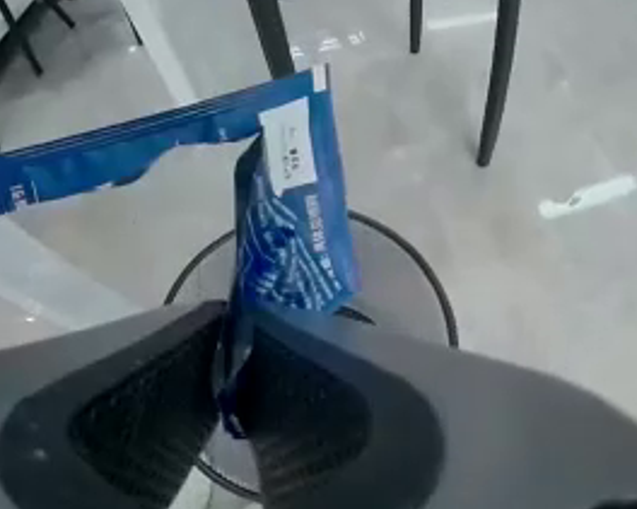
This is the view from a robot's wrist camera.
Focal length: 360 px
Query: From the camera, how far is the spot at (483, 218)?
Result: ~0.612 m
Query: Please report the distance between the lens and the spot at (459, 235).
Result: ~0.607 m
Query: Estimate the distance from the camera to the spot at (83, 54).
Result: ~0.995 m
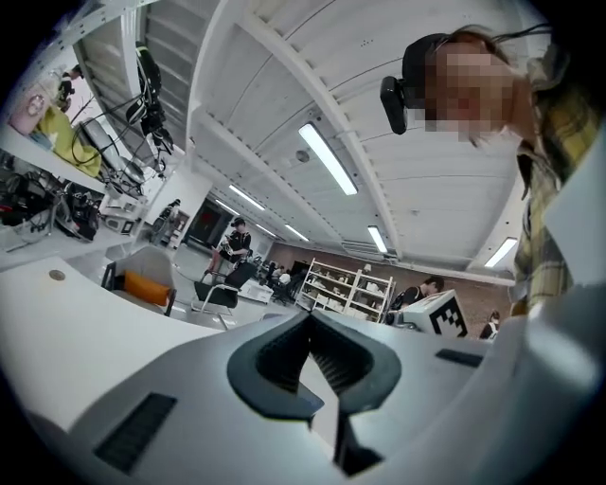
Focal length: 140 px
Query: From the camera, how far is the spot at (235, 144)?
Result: ~2.297 m
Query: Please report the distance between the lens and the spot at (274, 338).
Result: ~0.069 m
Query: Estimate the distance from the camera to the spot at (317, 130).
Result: ~1.376 m
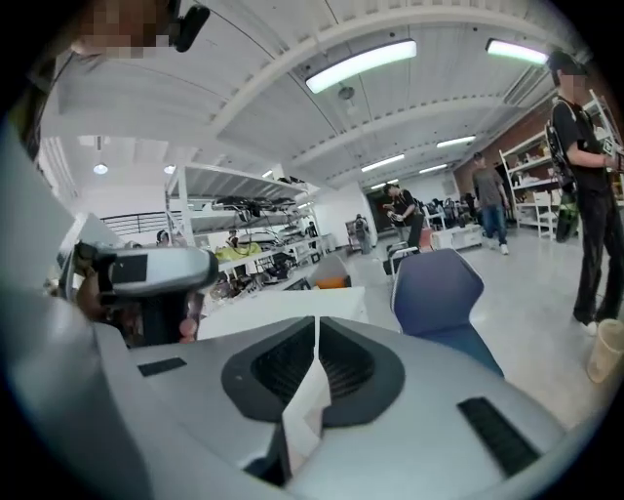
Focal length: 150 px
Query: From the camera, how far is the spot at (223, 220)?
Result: ~1.254 m
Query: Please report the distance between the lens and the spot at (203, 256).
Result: ~0.092 m
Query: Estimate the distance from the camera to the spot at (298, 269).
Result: ~2.267 m
